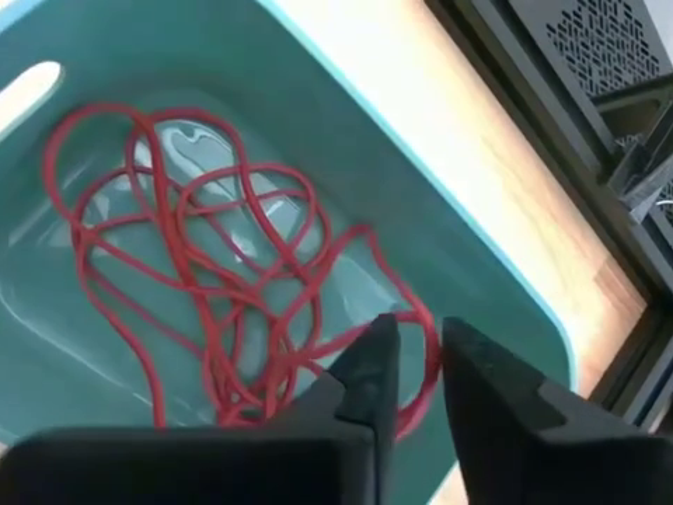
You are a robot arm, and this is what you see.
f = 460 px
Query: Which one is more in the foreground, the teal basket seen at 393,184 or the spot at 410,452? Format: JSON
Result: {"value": "teal basket seen at 393,184"}
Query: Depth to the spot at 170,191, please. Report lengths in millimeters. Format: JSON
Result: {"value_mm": 140}
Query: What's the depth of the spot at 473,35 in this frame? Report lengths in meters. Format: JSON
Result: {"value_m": 0.16}
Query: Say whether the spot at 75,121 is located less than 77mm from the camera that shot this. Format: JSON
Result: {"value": false}
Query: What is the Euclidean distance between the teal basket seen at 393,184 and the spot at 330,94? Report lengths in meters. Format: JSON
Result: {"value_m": 0.03}
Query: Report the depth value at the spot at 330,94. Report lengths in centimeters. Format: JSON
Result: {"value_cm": 10}
